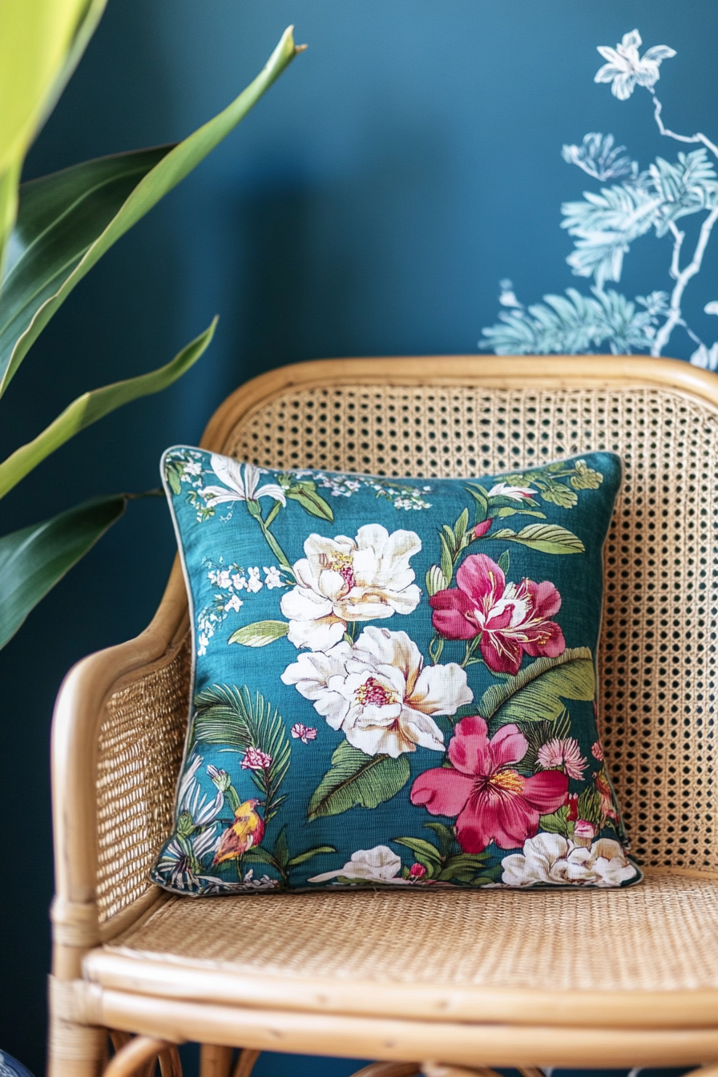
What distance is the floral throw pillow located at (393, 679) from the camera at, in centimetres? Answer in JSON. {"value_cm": 132.1}
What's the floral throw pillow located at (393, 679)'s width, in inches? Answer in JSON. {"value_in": 16.2}
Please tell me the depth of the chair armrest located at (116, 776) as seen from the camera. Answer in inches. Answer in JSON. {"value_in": 49.6}
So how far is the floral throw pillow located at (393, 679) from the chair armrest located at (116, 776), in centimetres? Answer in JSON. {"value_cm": 28.3}
